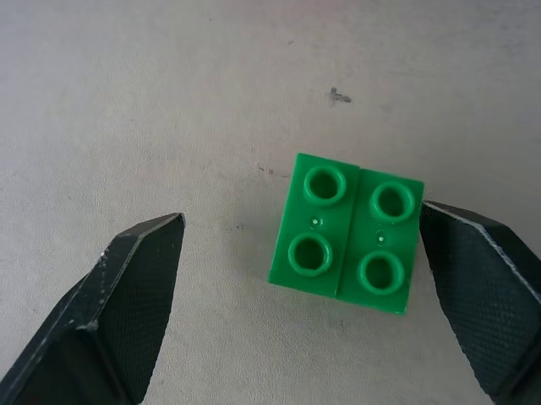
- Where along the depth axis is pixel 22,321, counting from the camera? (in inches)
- The depth is 4.0 inches.
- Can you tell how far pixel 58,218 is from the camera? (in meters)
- Approximately 0.109 meters.
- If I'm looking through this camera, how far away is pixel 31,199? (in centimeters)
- Looks like 11.1 centimeters.
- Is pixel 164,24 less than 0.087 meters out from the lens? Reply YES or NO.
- NO.
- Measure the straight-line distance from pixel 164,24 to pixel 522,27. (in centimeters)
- 13.6 centimeters
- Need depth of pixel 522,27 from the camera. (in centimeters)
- Depth: 12.4 centimeters.
